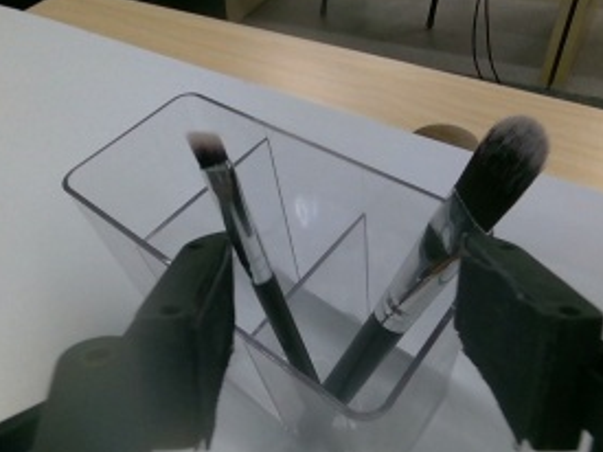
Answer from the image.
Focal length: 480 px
(1) depth of the thin angled brush at (x=237, y=233)
In cm, please.
Solution: Along the camera's viewing axis, the thin angled brush at (x=237, y=233) is 9.6 centimeters out.
(2) depth of the spot at pixel (x=582, y=235)
In cm, please.
Solution: Along the camera's viewing axis, the spot at pixel (x=582, y=235) is 23.8 centimeters out.
(3) depth of the organizer at (x=167, y=181)
In cm, please.
Solution: Along the camera's viewing axis, the organizer at (x=167, y=181) is 19.5 centimeters out.
(4) depth of the fluffy dark brush at (x=487, y=181)
In cm, please.
Solution: Along the camera's viewing axis, the fluffy dark brush at (x=487, y=181) is 11.3 centimeters out.
